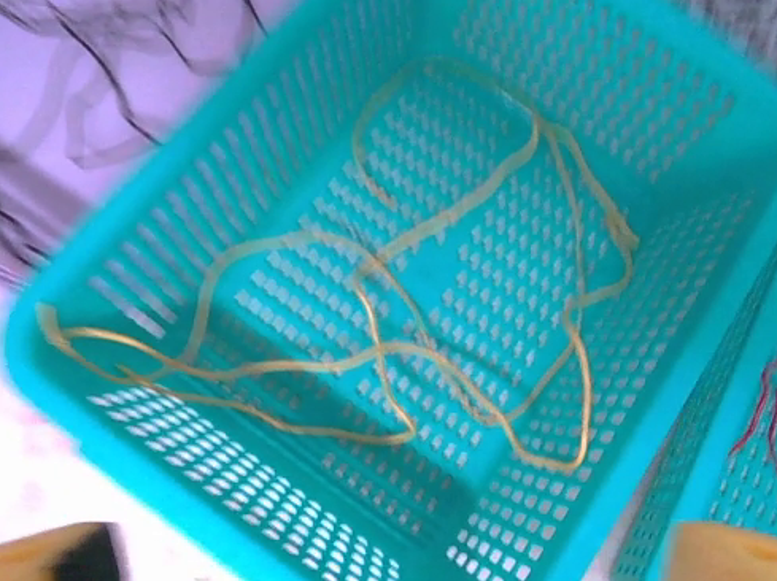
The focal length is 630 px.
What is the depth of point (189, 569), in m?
0.34
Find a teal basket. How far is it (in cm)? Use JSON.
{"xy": [434, 556], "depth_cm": 34.8}
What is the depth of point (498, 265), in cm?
39.6
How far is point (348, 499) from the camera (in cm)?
35.6
